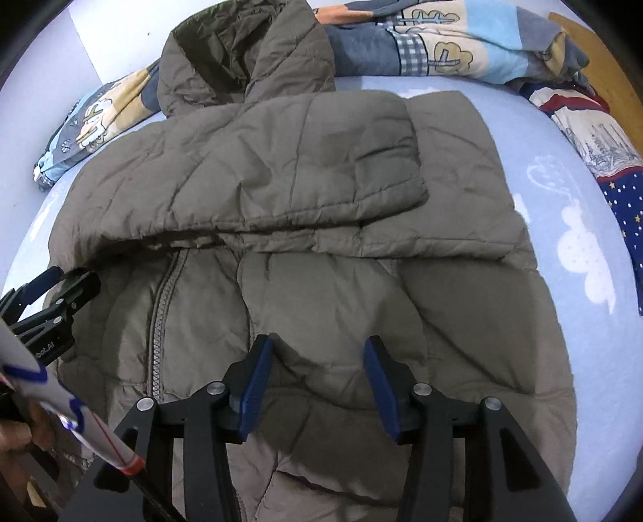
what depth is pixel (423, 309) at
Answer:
0.121 meters or so.
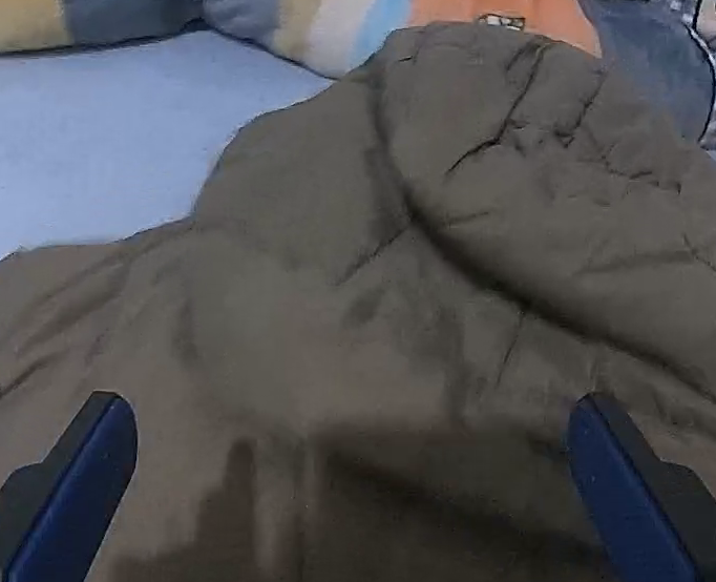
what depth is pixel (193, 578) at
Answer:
0.168 meters or so.
